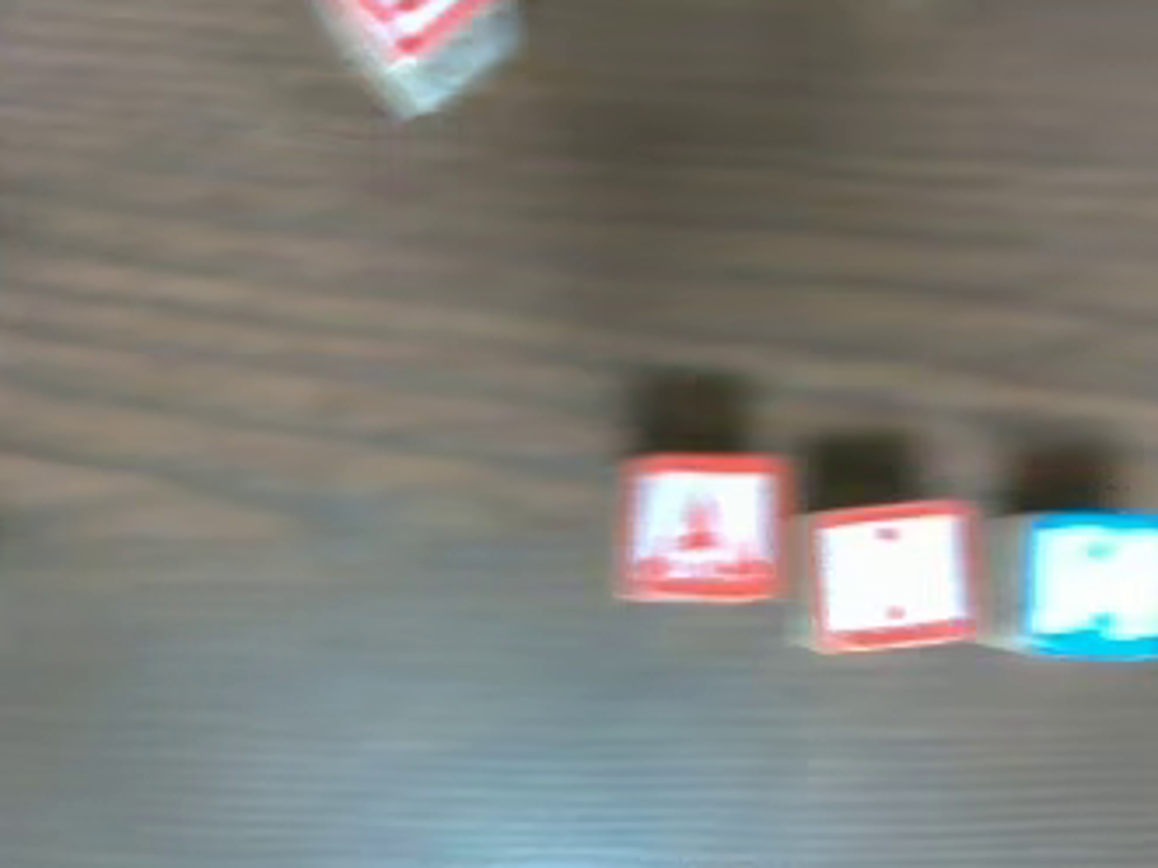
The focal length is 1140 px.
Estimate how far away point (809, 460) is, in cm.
26.9
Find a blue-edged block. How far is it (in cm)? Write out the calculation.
Location: (1110, 565)
Opposite edges: (1102, 661), (1109, 517)
Size in pixels = sqrt((1109 - 1102)^2 + (661 - 517)^2) = 144 px
True size ≈ 3.0 cm
Distance = focal length * true size / size in pixels = 1140 * 3.0 / 144 = 23.8 cm
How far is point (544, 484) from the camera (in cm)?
26.7
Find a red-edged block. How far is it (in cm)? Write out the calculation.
Location: (704, 502)
Opposite edges: (701, 456), (701, 600)
Size in pixels = 600 - 456 = 144 px
True size ≈ 3.0 cm
Distance = focal length * true size / size in pixels = 1140 * 3.0 / 144 = 23.8 cm
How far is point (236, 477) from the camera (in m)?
0.265
